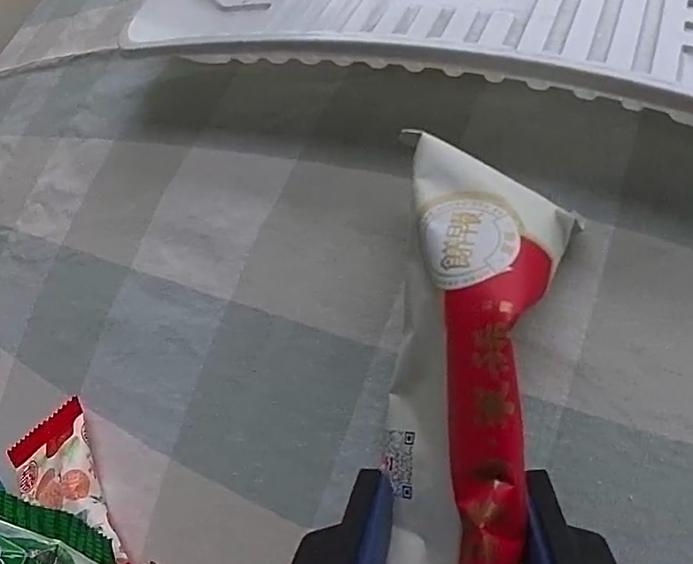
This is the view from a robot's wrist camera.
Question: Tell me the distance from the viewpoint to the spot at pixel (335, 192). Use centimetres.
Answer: That's 17.7 cm.

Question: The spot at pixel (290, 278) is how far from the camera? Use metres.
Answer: It's about 0.170 m away.

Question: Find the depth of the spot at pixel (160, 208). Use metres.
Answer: About 0.205 m.

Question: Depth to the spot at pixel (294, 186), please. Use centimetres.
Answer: Approximately 18.4 cm.

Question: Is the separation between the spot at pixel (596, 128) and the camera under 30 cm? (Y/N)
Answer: Y

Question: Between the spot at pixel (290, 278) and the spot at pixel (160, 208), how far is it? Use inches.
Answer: Close to 2.8 in.

